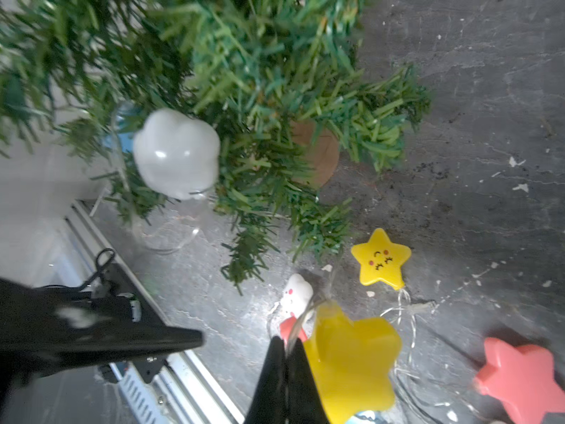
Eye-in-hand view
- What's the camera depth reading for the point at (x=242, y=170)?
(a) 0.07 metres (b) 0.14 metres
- b
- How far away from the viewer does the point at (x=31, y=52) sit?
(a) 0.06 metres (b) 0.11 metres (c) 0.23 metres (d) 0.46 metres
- b
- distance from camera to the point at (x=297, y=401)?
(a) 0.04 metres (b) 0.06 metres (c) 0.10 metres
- b
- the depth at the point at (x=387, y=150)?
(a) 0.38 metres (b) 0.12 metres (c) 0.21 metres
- b
